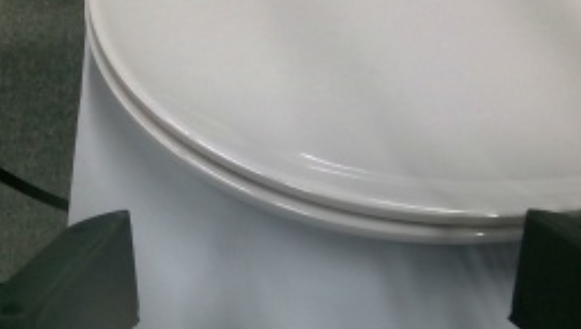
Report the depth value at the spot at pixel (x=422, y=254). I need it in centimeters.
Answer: 12.5
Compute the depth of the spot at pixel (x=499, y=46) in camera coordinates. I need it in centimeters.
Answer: 16.2
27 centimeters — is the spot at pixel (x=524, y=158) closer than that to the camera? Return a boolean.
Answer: true
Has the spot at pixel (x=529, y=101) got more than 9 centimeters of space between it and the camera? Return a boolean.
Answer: true
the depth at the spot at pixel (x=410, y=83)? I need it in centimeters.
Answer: 15.4
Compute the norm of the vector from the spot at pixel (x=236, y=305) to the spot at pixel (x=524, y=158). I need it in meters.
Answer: 0.083
